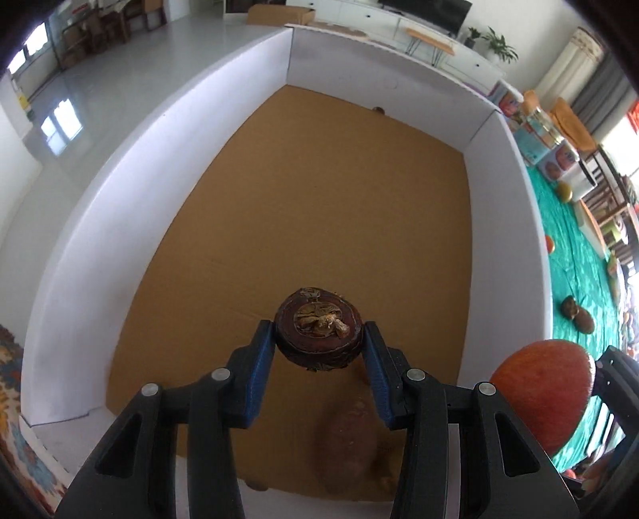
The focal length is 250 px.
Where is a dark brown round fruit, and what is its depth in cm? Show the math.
Position in the image: (318, 327)
Endpoints: (275, 329), (362, 329)
Apparent size = 362 - 275 = 87 px
Actual size: about 3.9 cm
Distance from the camera = focal length * actual size / apparent size = 250 * 3.9 / 87 = 11.2 cm
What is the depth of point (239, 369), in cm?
8.0
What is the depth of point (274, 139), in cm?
23.6
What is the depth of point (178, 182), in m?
0.167
